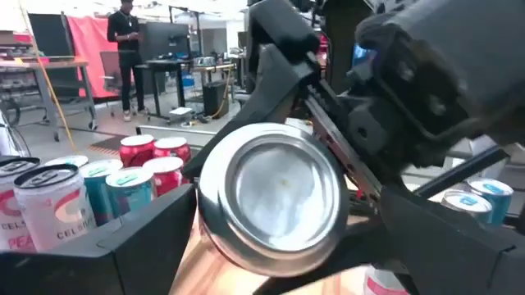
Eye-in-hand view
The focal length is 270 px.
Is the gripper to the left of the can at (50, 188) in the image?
nope
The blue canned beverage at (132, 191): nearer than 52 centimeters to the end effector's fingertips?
yep
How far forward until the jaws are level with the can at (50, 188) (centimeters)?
13.0 centimeters
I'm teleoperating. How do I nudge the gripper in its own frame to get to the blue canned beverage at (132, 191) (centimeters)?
left 16.0 centimeters, down 9.1 centimeters, forward 16.7 centimeters
